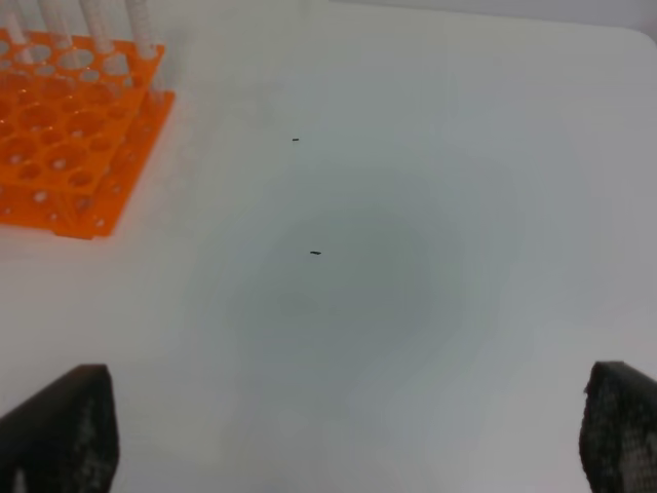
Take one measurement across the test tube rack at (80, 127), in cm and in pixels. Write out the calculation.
Physical size ≈ 16.0 cm
Edge pixels: (77, 236), (88, 37)
Size in pixels = √((88 - 77)² + (236 - 37)²) = 199 px
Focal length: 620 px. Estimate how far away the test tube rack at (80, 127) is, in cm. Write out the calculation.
Distance from the camera = focal length × physical size / size in pixels = 620 × 16.0 / 199 = 49.8 cm
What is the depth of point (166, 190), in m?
0.503
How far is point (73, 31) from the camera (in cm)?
51.4
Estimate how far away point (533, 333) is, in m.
0.427
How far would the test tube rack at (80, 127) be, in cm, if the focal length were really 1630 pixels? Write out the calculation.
Distance from the camera = focal length × physical size / size in pixels = 1630 × 16.0 / 199 = 131.1 cm
